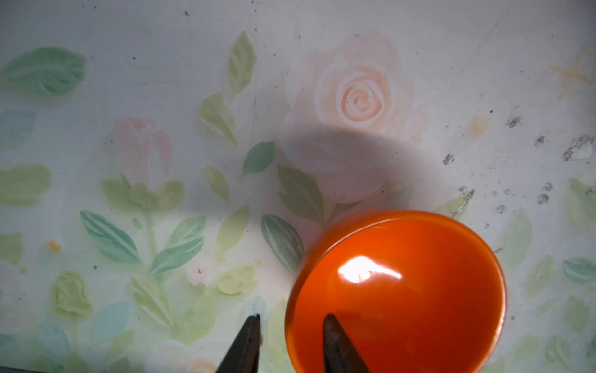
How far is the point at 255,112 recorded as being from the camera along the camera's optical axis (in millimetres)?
132

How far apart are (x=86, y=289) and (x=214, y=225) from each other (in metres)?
0.107

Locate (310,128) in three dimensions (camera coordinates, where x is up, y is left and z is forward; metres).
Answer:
(0.041, -0.012, 0.135)

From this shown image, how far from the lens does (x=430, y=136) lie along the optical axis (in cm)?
13.9

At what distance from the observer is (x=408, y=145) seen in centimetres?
13.9

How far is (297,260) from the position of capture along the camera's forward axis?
15.4cm

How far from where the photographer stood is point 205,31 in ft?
0.400

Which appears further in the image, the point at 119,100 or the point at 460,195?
the point at 460,195

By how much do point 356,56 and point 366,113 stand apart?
3.2 cm

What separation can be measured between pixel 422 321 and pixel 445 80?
141 mm

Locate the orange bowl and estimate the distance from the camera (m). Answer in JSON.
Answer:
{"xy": [402, 290], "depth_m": 0.135}

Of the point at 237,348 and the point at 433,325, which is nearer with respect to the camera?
the point at 237,348

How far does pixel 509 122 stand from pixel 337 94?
0.118m

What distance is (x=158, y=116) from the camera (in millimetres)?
130

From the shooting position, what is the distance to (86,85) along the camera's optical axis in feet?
0.410

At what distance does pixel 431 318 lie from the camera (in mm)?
126

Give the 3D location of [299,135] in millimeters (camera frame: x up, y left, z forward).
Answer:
(36, -4, 136)

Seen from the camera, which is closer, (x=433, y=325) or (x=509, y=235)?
(x=433, y=325)
